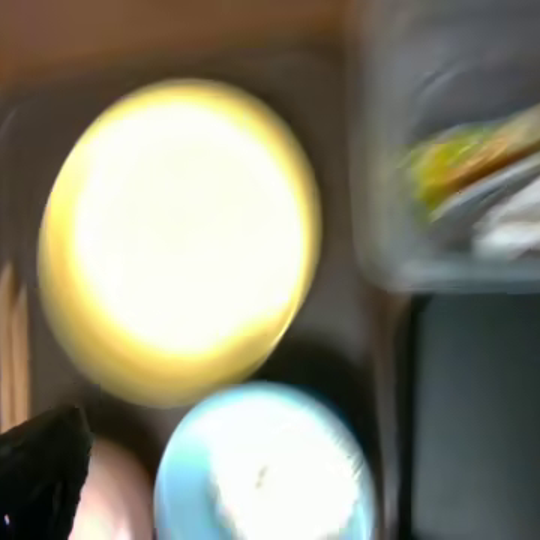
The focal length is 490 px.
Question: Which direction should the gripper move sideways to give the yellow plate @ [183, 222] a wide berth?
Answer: right

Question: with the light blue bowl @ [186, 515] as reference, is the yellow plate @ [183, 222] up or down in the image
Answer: up

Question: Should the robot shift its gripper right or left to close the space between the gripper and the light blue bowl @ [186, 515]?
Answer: left

